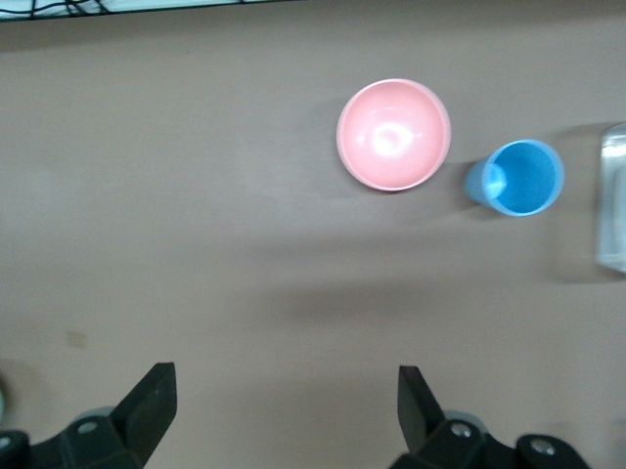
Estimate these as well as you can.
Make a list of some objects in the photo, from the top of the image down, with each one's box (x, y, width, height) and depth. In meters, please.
1. pink bowl: [336, 79, 115, 112]; 0.506 m
2. blue cup: [465, 140, 99, 77]; 0.473 m

